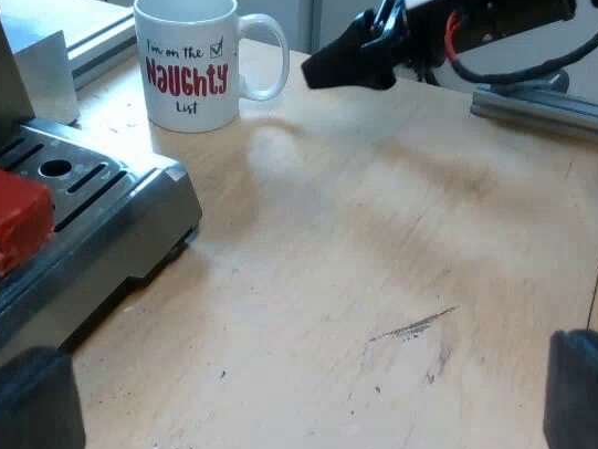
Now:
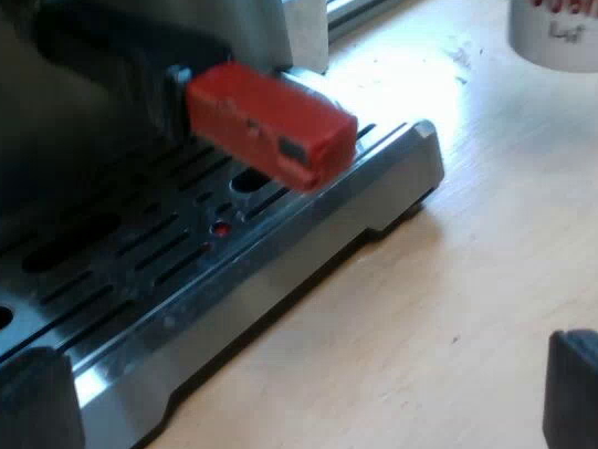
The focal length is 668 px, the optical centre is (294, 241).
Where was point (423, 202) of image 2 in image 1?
[185, 243]
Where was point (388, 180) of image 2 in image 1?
[143, 227]
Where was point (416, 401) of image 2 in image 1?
[189, 444]
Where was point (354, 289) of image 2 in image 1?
[121, 340]
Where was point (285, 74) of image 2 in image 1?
[26, 127]
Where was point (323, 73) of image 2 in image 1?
[73, 121]
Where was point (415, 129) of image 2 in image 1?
[165, 174]
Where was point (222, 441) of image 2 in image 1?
out of view
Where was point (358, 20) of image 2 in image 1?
[107, 65]
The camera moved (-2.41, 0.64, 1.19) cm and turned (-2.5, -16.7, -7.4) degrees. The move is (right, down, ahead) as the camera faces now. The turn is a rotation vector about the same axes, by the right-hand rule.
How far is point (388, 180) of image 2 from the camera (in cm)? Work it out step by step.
In image 1: (143, 227)
Lens distortion: small
Corrected for the turn = (143, 227) rotated by (2.5, 16.7, 7.4) degrees = (345, 192)
Disparity in x = 345 - 388 = -43 px
Pixels from centre = 345 - 294 = 51 px
Depth = (focal length * move right - pixels from centre * move ahead) / disparity = (668 * (-2.41) - 51 * 1.19) / (-43) = (-1609.88 - 60.69) / (-43) = -1670.57 / (-43) = 38.9 cm
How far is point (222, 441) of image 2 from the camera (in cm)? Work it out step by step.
In image 1: out of view, so can't triangulate
Estimated depth ≈ 31.8 cm
